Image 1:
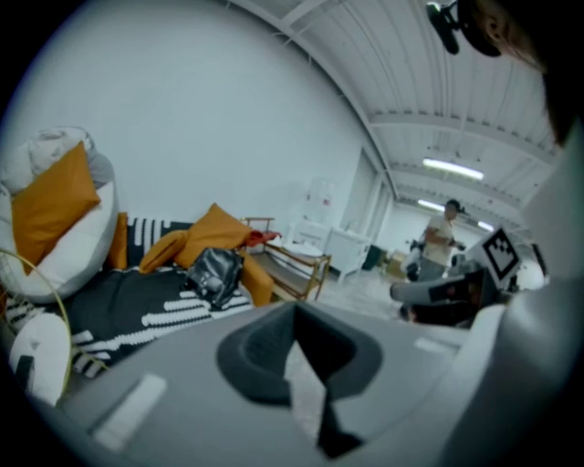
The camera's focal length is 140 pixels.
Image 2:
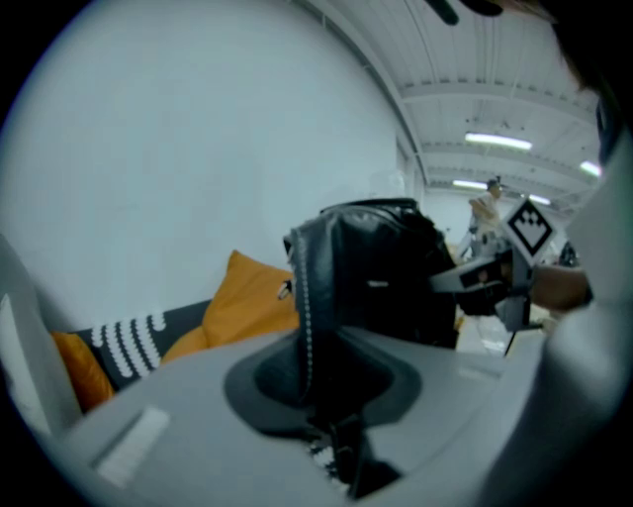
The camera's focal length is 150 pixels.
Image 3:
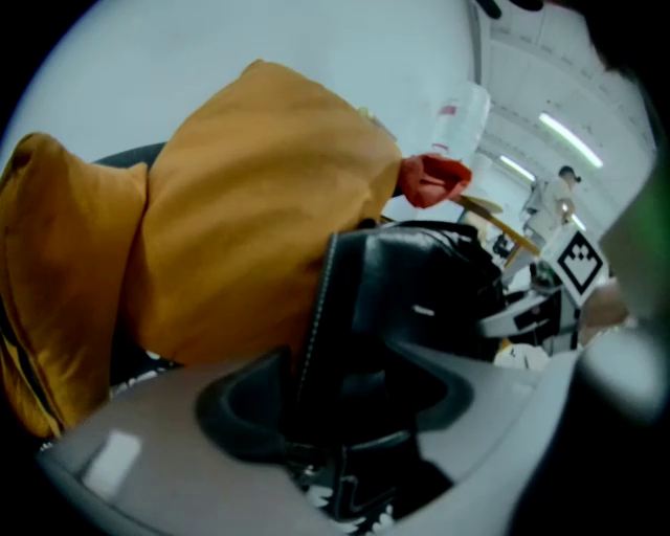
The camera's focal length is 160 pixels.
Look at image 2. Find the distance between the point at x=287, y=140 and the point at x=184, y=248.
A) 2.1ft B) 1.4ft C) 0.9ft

A)

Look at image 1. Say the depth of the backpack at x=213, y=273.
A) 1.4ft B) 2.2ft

B)

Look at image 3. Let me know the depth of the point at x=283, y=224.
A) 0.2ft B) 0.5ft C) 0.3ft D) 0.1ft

B)

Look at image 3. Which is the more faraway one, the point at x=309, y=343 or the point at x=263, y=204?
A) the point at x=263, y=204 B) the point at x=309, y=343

A)

